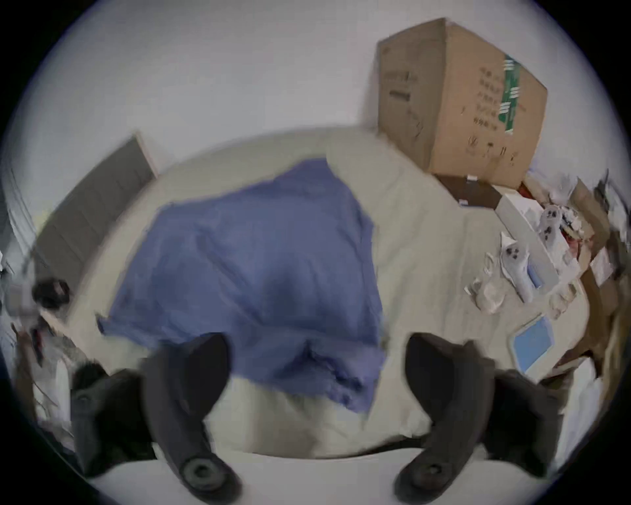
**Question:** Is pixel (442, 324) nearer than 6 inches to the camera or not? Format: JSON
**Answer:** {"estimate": false}

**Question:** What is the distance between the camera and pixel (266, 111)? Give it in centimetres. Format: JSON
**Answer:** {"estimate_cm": 79.3}

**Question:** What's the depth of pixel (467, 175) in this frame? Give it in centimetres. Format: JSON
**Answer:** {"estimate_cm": 45.9}

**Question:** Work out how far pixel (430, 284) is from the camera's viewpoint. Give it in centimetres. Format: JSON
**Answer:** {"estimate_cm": 26.3}

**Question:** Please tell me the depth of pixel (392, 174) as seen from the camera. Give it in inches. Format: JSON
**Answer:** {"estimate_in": 18.8}

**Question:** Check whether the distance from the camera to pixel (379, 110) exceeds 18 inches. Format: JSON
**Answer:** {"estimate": true}

